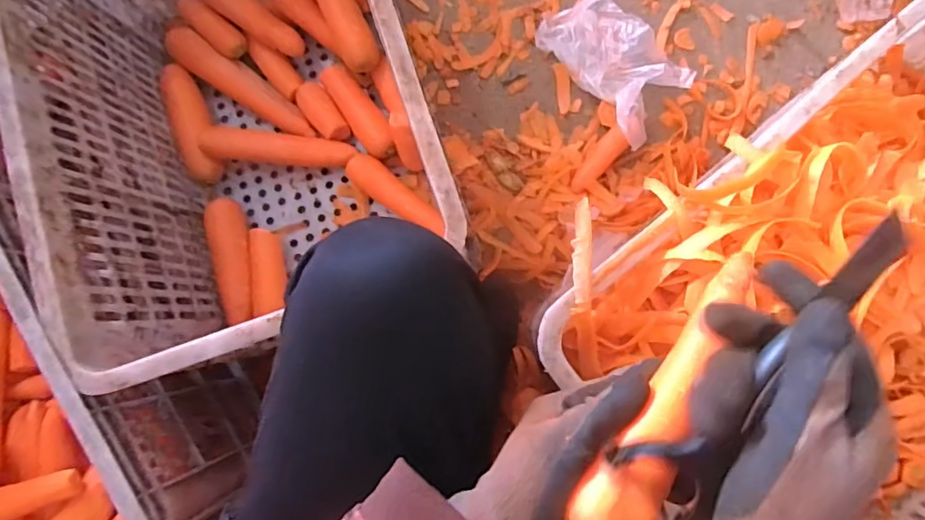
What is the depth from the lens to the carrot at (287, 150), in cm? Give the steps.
Edges: (200, 140), (356, 154)
Physical span across the line of sight ≈ 20.0 cm
Apparent span = √((356 − 200)² + (154 − 140)²) = 157 px
Focal length ≈ 540 px
Distance = focal length × physical span ÷ apparent span = 540 × 20.0 ÷ 157 = 68.8 cm
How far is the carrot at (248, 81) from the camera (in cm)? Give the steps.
Edges: (166, 35), (313, 133)
Physical span across the line of sight ≈ 23.6 cm
Apparent span = √((313 − 166)² + (133 − 35)²) = 177 px
Distance = focal length × physical span ÷ apparent span = 540 × 23.6 ÷ 177 = 72.0 cm
